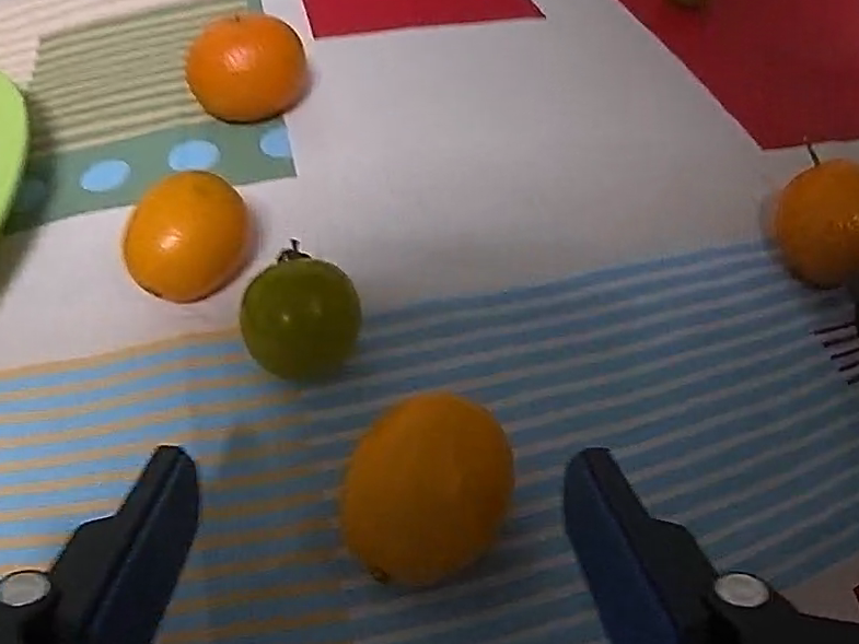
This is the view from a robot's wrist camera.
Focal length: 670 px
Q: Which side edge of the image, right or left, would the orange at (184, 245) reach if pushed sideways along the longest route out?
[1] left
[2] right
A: [2] right
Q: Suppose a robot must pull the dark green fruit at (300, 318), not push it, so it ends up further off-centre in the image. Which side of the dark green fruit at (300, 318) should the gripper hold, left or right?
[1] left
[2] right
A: [1] left
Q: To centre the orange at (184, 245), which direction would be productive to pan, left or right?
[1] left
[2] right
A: [1] left
